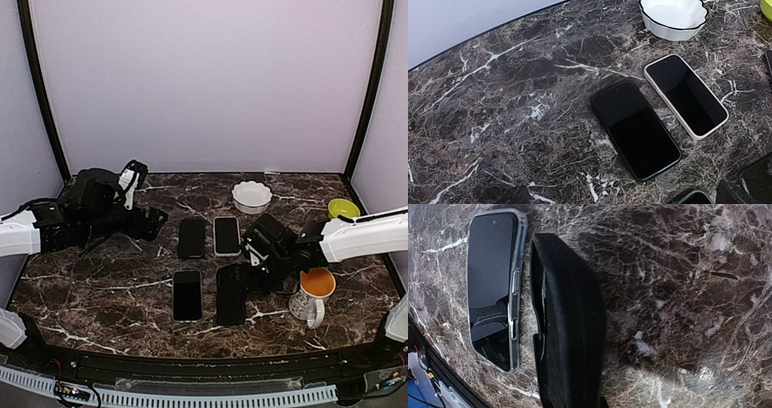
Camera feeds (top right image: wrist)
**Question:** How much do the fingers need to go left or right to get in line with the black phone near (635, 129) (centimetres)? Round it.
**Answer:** Right: 2 centimetres

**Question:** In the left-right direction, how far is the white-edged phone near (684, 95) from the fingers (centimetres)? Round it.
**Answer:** Right: 10 centimetres

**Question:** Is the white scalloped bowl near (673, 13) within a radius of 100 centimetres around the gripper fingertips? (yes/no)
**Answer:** Yes

